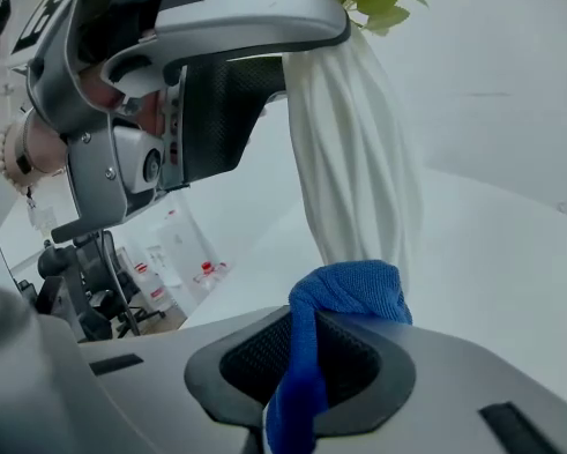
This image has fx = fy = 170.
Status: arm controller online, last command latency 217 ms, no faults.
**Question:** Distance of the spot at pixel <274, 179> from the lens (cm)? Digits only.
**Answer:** 91.0

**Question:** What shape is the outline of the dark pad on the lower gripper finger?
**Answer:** Roughly a hexagon

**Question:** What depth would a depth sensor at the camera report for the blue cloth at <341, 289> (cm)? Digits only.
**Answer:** 9.5

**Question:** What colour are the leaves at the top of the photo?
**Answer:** The leaves are green.

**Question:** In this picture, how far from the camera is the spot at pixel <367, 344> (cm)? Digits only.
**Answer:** 6.1

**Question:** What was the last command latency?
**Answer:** The last command latency was 217 ms.

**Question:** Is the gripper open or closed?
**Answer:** Open

